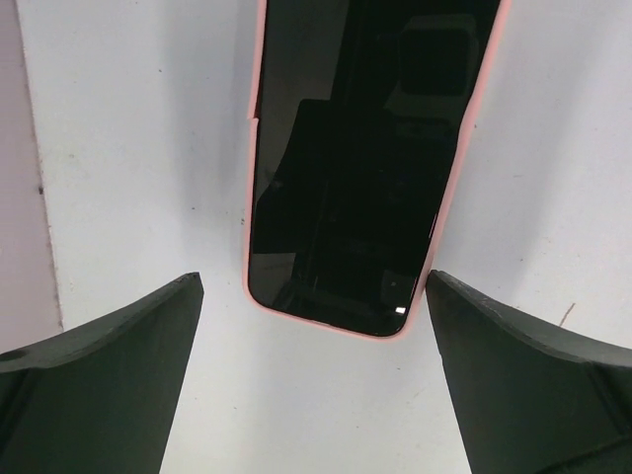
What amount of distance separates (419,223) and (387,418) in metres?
0.108

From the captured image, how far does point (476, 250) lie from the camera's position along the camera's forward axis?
0.149 meters

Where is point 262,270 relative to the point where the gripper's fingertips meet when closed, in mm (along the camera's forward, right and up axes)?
(15, -22, 5)

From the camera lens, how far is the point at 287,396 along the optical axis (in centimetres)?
20.2

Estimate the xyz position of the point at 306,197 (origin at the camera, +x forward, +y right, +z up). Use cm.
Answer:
(14.8, -0.5, 1.7)

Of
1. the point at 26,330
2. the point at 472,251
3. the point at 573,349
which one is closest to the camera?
the point at 573,349

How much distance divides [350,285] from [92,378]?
3.93 inches

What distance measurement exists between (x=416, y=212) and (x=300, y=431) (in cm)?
14.2

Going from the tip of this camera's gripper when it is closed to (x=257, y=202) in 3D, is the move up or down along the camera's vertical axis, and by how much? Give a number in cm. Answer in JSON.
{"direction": "up", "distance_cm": 3.2}

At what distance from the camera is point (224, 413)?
0.218 m

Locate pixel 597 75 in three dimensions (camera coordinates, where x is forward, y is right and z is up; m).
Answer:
(0.119, 0.087, 0.051)

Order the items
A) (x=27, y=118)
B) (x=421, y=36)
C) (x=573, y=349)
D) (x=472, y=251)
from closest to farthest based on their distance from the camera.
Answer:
(x=573, y=349) < (x=421, y=36) < (x=472, y=251) < (x=27, y=118)

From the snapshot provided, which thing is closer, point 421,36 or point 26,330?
point 421,36

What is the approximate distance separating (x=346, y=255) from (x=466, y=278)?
4.9 centimetres

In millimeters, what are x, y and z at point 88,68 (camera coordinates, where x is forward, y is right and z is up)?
(154, -93, 69)

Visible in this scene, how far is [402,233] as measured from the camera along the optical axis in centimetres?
14.5

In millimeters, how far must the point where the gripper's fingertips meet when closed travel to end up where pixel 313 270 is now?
11

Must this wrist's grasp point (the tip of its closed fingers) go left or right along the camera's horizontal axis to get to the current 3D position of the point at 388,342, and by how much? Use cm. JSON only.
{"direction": "right", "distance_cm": 3.3}

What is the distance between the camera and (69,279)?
0.203m

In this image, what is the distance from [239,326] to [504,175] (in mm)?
135

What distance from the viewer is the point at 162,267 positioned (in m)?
0.186

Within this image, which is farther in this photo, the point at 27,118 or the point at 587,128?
the point at 27,118

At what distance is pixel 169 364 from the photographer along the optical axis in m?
0.117

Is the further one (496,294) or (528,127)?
(496,294)

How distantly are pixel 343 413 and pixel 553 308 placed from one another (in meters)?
0.112

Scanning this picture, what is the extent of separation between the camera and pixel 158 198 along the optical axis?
0.561 feet

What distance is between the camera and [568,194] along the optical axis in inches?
5.27
